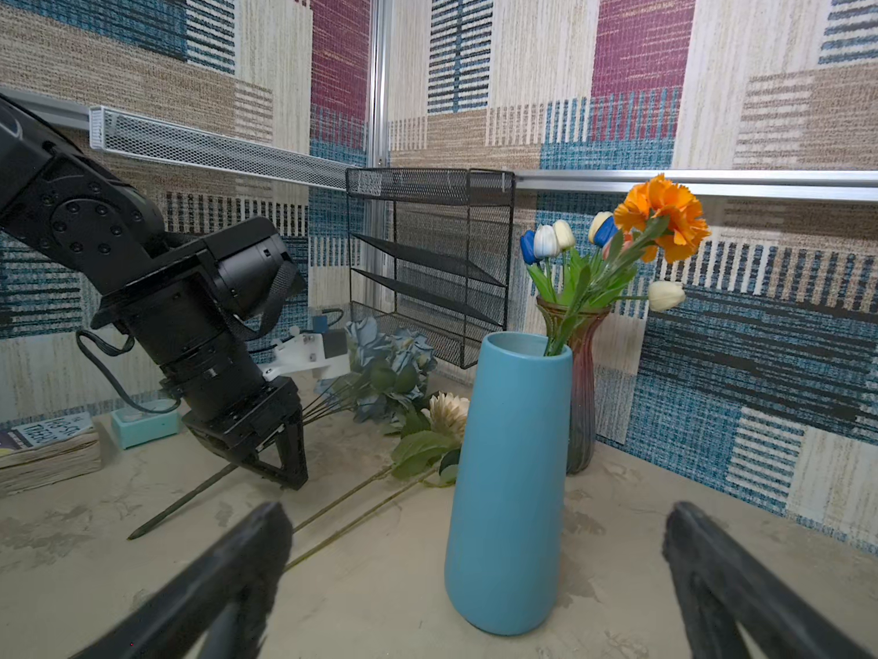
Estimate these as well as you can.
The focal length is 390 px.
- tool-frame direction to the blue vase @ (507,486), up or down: down
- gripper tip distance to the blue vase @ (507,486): 211 mm
